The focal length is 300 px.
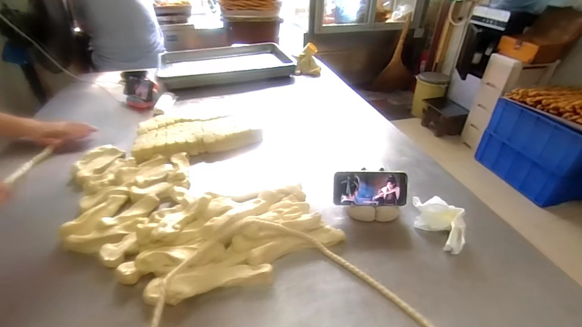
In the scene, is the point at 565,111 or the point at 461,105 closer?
the point at 565,111

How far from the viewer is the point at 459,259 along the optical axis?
21.84 inches

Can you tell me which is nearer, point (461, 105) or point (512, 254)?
point (512, 254)

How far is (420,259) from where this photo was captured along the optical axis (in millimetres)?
552

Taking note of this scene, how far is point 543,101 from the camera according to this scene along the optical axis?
1.641m

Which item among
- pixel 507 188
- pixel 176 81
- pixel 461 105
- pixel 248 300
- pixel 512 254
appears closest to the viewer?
pixel 248 300

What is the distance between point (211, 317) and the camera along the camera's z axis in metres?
0.468

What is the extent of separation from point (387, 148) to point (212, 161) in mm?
498

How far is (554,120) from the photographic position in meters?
1.588

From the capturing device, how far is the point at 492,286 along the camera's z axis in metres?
0.509

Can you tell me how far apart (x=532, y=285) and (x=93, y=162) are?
3.219 ft

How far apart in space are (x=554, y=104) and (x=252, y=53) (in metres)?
1.626

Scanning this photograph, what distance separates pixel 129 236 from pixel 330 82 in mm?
1045

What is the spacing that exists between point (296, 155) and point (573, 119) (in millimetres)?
1552

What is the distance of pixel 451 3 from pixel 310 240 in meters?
2.568

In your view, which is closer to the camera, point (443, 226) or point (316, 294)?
point (316, 294)

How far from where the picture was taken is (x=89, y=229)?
0.592 m

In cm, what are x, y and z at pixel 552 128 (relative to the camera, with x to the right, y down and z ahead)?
(138.4, -18.7, 159.8)

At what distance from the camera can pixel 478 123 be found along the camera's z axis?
82.44 inches

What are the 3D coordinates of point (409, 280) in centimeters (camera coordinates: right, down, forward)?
(20.8, 20.5, 52.9)

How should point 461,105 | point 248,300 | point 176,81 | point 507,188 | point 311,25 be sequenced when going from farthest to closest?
1. point 311,25
2. point 461,105
3. point 507,188
4. point 176,81
5. point 248,300

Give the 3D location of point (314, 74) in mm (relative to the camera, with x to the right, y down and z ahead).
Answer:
(111, -421, 1420)

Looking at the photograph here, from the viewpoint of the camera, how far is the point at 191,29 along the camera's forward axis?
2.098 m
